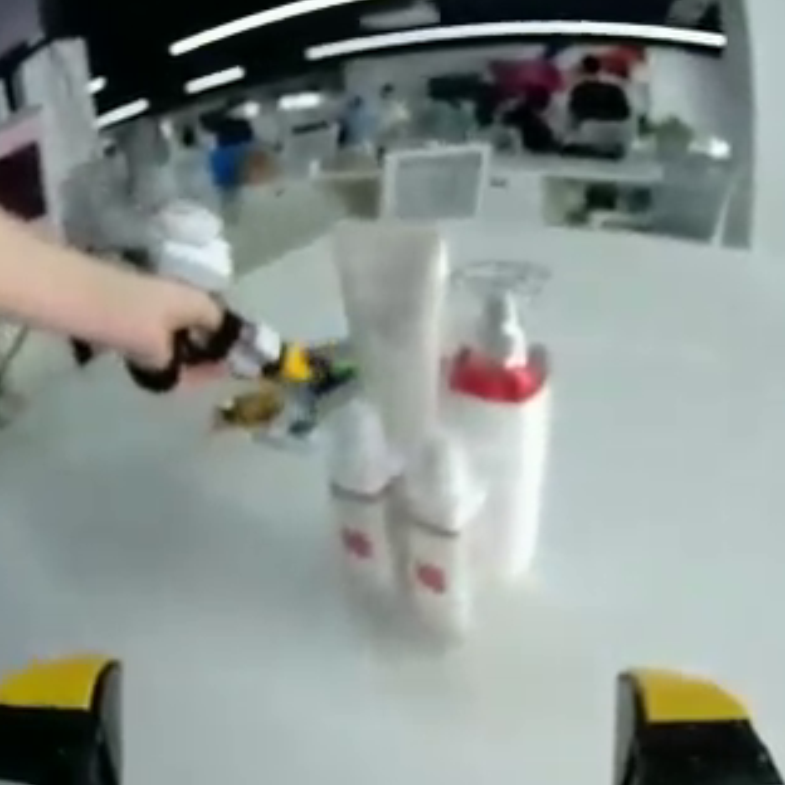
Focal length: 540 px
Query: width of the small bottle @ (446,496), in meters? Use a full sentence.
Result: The estimated width of the small bottle @ (446,496) is 0.028 meters.
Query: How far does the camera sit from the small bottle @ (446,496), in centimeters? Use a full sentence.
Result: From the lens, the small bottle @ (446,496) is about 19.9 centimeters away.
